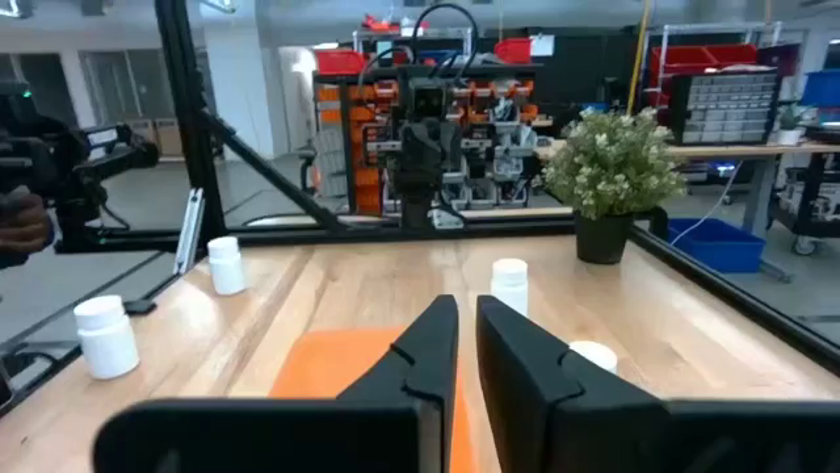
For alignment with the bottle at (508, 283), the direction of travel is right.
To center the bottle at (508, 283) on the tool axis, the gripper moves 3.1 inches right and 5.6 inches down.
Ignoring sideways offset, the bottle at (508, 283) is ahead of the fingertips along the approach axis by 11.8 inches.
